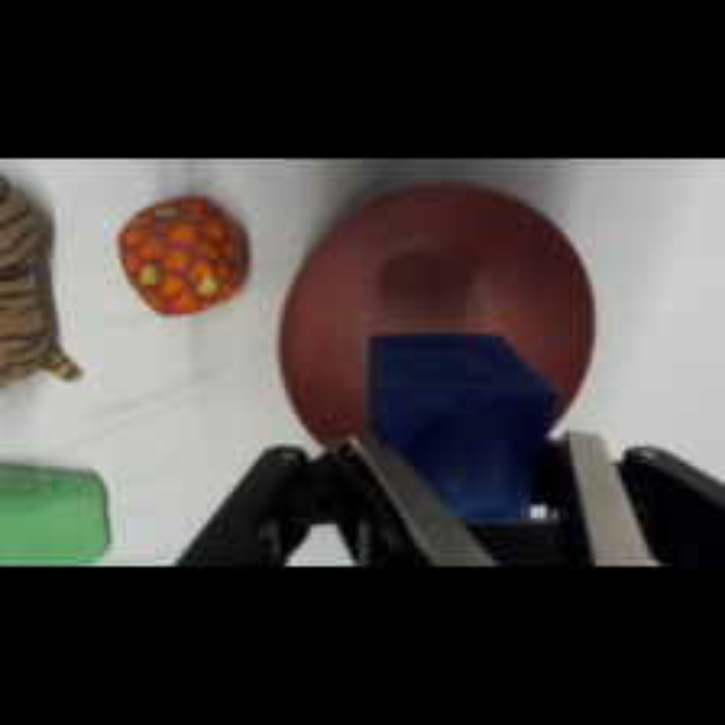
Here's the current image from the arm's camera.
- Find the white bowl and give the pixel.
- I don't see a white bowl.
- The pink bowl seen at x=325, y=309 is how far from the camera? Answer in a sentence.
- It's about 250 mm away.
